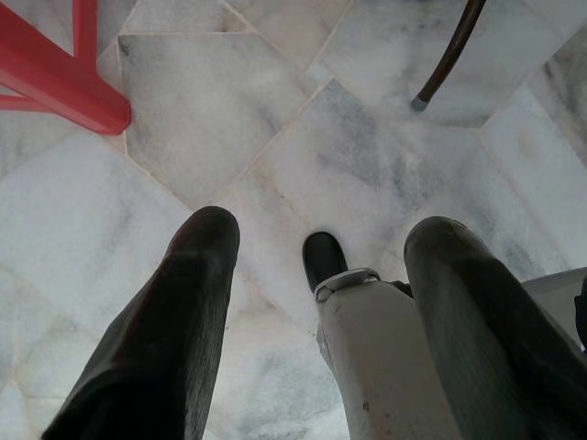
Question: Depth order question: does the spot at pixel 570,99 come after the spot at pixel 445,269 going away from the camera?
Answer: Yes

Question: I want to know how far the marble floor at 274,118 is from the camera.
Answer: The marble floor at 274,118 sits about 25.3 in away.

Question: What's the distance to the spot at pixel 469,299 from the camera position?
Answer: I'd say 2.8 in.

